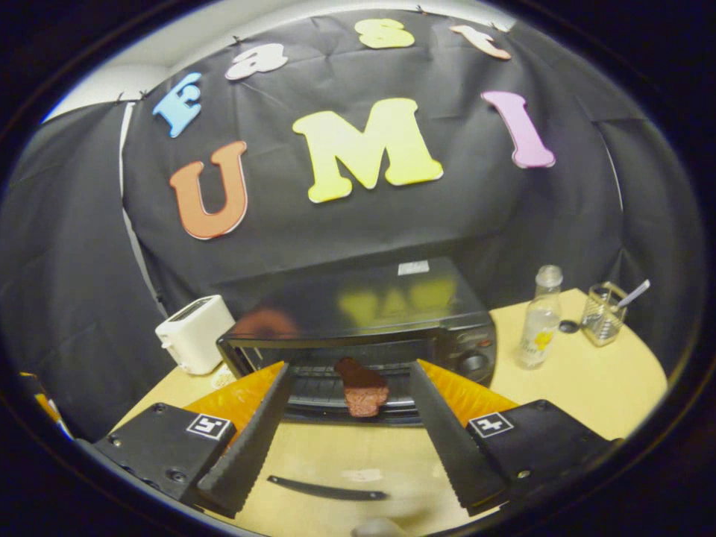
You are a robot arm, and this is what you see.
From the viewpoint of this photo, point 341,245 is 61 centimetres away.
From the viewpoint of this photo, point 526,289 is 56 centimetres away.
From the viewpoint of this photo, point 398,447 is 23 centimetres away.
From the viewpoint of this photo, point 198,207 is 59 centimetres away.
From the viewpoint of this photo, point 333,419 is 29 centimetres away.
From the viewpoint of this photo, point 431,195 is 55 centimetres away.
